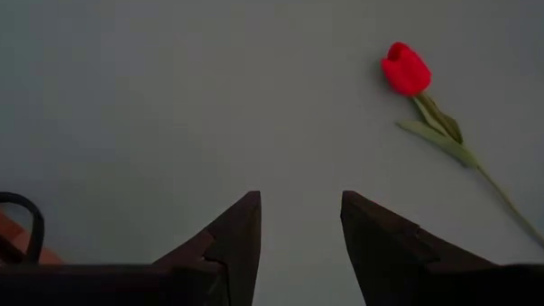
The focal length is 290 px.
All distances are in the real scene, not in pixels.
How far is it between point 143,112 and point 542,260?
1.507 feet

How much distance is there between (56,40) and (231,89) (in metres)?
0.118

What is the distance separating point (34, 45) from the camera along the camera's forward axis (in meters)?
0.187

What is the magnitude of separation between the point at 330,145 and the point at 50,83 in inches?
8.16

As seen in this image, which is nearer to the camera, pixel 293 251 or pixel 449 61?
pixel 293 251

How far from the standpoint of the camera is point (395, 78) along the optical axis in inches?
9.92

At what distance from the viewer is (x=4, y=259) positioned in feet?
0.556

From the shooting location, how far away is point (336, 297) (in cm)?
25.2

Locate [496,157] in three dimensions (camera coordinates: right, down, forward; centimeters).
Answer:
(24.9, 0.5, 31.6)

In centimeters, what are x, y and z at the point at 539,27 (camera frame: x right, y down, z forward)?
(31.8, -14.9, 34.0)

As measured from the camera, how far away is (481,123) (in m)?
0.310

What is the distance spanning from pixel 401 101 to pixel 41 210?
0.978ft

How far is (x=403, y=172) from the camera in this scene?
27.7 cm

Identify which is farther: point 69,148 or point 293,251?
point 293,251

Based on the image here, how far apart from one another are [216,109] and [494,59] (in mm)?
313

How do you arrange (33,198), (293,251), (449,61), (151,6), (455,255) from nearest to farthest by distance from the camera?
(455,255) < (33,198) < (151,6) < (293,251) < (449,61)

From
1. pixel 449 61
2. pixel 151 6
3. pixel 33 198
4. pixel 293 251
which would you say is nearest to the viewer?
pixel 33 198

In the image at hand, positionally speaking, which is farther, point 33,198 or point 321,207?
point 321,207

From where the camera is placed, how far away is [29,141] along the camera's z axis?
184 millimetres

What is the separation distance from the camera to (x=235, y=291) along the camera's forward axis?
0.223 feet

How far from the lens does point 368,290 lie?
8.2 cm

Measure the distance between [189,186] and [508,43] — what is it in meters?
0.377

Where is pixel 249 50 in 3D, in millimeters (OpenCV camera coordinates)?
(-18, -81, 232)
